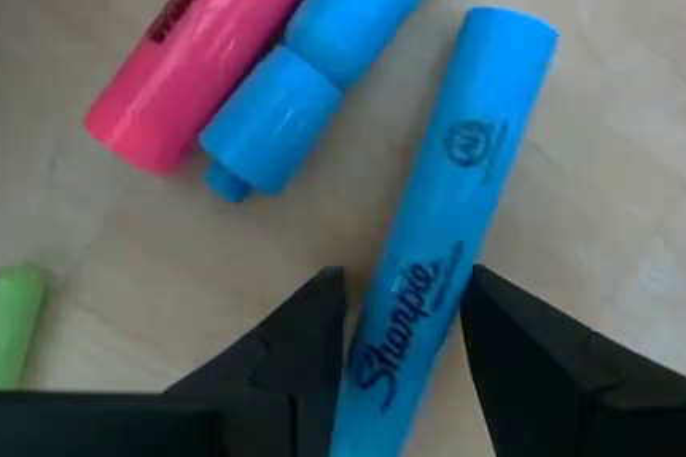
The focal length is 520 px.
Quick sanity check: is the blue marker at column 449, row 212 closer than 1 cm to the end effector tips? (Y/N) N
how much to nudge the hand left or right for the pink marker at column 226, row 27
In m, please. 0.032 m to the left
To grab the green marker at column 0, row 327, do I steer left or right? left
